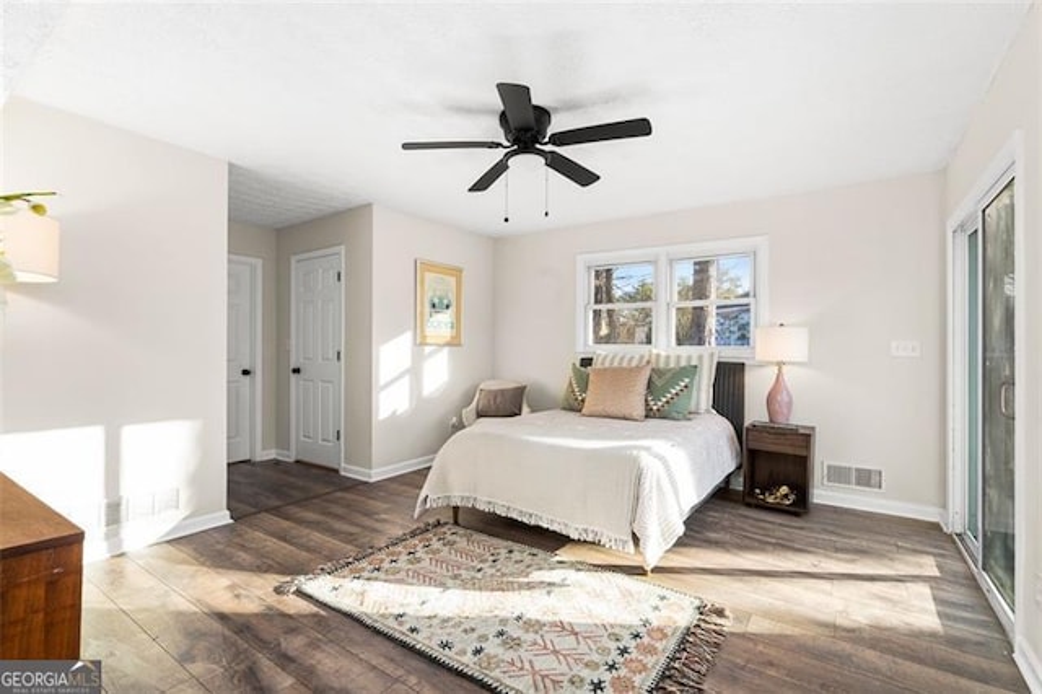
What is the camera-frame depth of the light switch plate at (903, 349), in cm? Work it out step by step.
Edges: (890, 348), (921, 348)
Physical size parallel to the image plane ≈ 22.1 cm
Size in the image = 921 − 890 = 31 px
Focal length ≈ 490 px
Depth = focal length × physical size / size in the image = 490 × 22.1 / 31 = 349.3 cm
